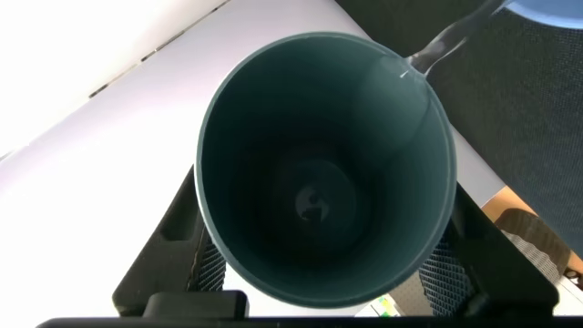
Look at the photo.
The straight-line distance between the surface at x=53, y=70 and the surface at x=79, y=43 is 5.1 centimeters.
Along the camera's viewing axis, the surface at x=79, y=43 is 35.8 centimeters out.
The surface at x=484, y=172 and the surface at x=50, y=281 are 56.7 centimeters apart.
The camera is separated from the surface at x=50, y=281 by 39.2 centimeters.
